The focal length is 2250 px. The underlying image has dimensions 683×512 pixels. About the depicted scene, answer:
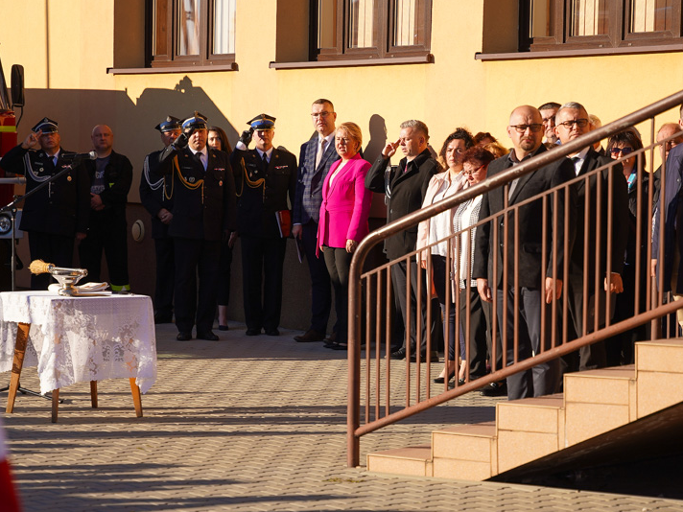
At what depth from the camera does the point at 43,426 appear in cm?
1420

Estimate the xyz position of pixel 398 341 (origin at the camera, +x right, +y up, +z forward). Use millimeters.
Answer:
(532, -800, 20917)

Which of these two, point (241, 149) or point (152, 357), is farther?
point (241, 149)

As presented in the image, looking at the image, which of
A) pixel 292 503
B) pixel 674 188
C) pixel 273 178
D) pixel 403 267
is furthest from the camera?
pixel 273 178

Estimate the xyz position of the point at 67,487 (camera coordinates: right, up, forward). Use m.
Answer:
(-1.36, -1.15, 11.12)

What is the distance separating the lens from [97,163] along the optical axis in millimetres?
24962

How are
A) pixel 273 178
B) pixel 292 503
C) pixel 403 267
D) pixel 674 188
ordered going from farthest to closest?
1. pixel 273 178
2. pixel 403 267
3. pixel 674 188
4. pixel 292 503

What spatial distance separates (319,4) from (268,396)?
9.49 meters

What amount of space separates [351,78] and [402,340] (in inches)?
149

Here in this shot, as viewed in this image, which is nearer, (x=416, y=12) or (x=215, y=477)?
(x=215, y=477)

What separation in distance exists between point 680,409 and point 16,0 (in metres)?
22.1

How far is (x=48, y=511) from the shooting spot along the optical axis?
10180 mm

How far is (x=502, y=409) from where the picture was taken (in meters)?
11.0

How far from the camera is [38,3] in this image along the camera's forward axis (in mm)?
30617

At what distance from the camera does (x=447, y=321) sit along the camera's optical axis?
39.1ft

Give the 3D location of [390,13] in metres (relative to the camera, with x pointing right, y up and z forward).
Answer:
(0.52, 2.55, 23.60)

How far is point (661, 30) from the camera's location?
19.9m

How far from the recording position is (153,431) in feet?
45.9

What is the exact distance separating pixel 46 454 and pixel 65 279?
2.10m

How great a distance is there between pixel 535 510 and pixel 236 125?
15558 mm

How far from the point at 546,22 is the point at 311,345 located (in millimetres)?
3846

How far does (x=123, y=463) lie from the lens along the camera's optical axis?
12247 mm
